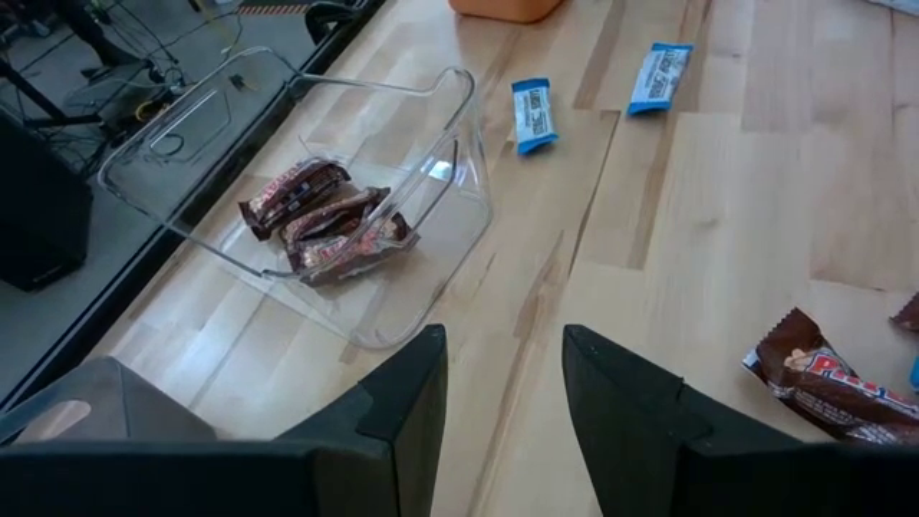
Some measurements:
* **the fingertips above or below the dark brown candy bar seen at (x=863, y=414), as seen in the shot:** Above.
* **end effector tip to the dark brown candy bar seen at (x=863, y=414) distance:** 19.2 cm.
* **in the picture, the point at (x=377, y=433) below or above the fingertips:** Below.
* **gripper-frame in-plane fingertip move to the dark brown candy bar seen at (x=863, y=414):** Right: 16.3 cm and down: 7.4 cm.
